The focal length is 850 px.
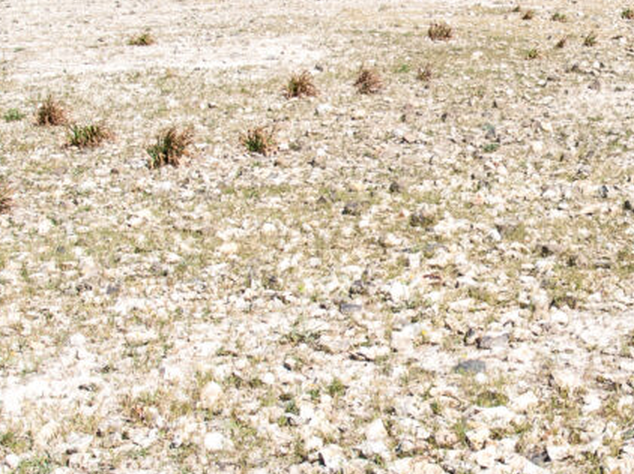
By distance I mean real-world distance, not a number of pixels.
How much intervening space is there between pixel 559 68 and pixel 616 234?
8.82m

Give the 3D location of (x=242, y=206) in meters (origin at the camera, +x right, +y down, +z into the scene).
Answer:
(-0.95, -0.42, 12.05)

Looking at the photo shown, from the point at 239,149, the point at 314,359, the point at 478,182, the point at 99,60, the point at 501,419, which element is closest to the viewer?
the point at 501,419

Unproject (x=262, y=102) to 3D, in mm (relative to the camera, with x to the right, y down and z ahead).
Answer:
(-971, -2588, 16964)

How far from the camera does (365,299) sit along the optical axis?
9.05m

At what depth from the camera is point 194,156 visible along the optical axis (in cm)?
1415

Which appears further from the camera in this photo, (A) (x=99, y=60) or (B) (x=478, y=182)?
(A) (x=99, y=60)

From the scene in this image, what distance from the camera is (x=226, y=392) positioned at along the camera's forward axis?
7.60 metres

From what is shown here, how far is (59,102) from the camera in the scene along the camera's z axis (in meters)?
18.0

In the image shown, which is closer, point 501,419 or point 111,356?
point 501,419

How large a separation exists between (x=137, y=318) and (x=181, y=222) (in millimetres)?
2749

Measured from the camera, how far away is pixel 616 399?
675 centimetres

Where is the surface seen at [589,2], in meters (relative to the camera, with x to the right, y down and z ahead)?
(8.65, -7.55, 26.08)

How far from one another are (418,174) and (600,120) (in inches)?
160

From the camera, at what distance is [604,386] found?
698 centimetres

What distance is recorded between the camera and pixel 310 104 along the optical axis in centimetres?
1651

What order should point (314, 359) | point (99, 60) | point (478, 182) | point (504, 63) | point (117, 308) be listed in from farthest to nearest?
point (99, 60)
point (504, 63)
point (478, 182)
point (117, 308)
point (314, 359)

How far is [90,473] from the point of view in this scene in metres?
6.76

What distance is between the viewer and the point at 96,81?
1991cm

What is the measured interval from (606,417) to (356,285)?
3.52 meters

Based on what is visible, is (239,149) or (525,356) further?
(239,149)

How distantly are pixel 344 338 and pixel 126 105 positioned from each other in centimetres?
1072

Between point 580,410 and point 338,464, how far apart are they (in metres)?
2.01
